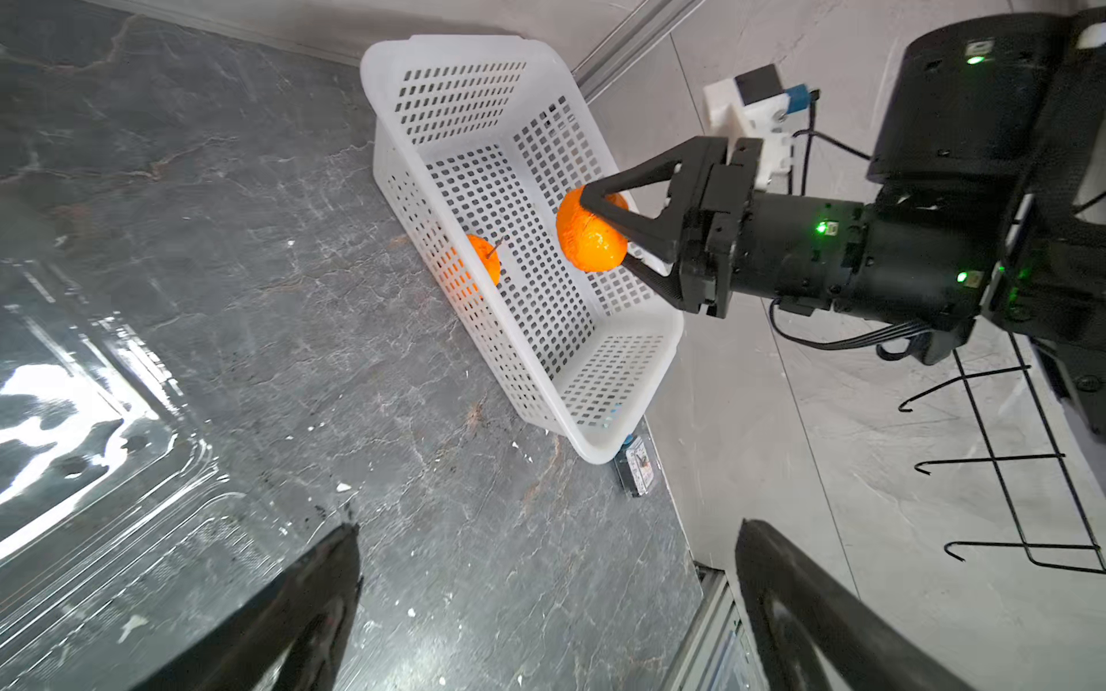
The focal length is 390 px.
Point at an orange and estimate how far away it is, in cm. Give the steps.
Location: (593, 246)
Endpoints: (560, 205), (613, 268)
Span in the image = sqrt((613 - 560)**2 + (268 - 205)**2) = 82 px
Physical span ~ 5.1 cm
Distance = focal length * physical span / span in the image = 390 * 5.1 / 82 = 24.3 cm
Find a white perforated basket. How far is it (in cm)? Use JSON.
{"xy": [489, 140], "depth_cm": 46.6}
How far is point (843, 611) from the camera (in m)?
0.065
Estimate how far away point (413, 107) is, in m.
0.331
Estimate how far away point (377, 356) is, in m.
0.321
